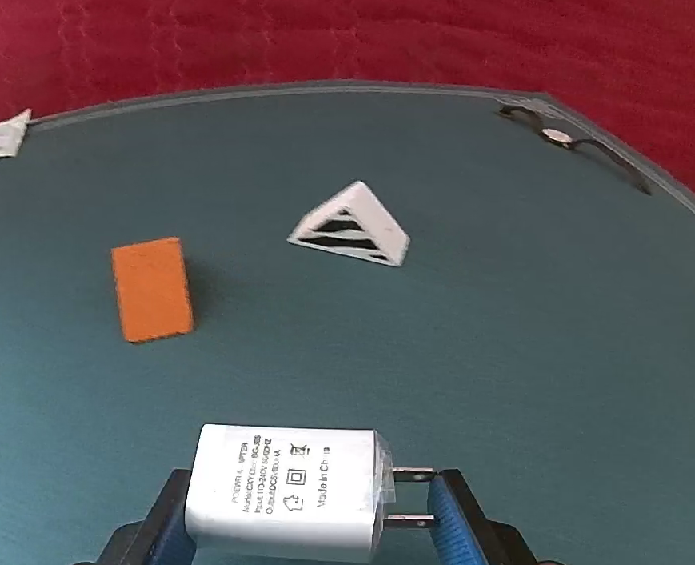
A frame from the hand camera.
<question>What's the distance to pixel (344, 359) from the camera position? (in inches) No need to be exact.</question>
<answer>8 inches</answer>
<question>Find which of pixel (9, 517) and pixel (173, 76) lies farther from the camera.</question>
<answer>Pixel (173, 76)</answer>
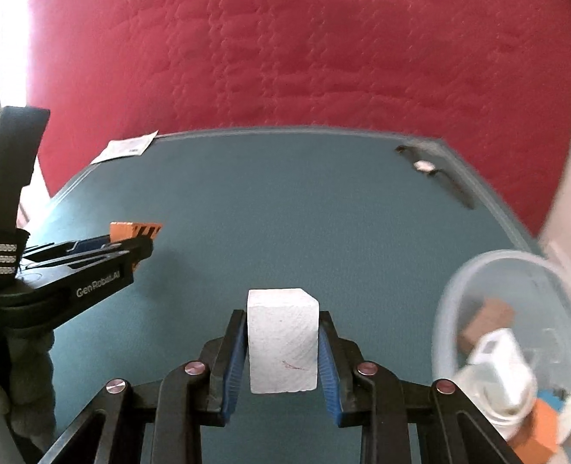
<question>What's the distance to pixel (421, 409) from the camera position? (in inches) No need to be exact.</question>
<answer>2 inches</answer>
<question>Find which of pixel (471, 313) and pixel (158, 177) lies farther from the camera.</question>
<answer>Pixel (158, 177)</answer>
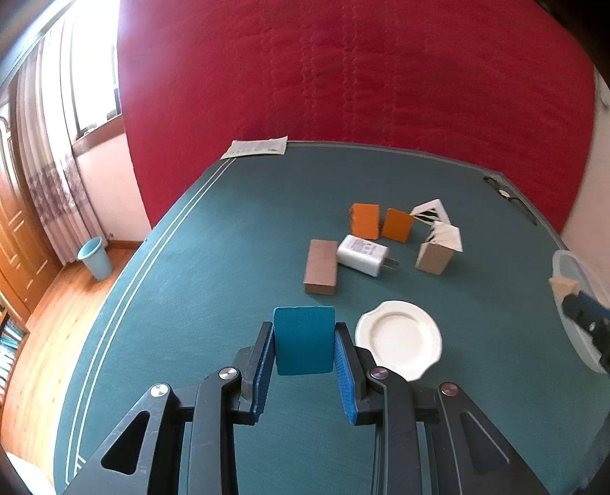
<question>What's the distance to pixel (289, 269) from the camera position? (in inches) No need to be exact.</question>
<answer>9 inches</answer>
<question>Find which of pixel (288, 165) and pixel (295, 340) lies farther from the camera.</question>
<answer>Pixel (288, 165)</answer>
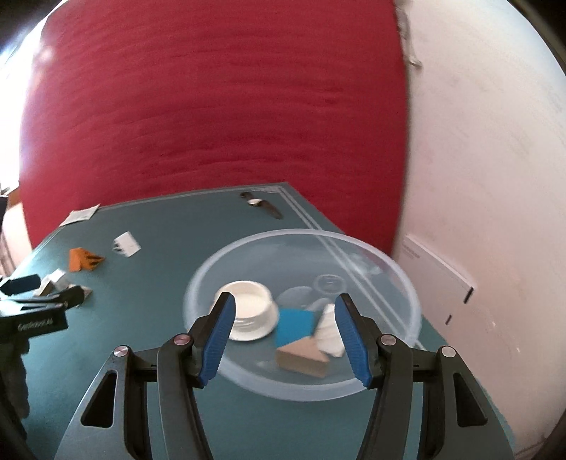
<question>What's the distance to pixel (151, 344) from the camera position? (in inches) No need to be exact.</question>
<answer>6 inches</answer>
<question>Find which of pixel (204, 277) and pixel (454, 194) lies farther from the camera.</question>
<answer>Pixel (454, 194)</answer>
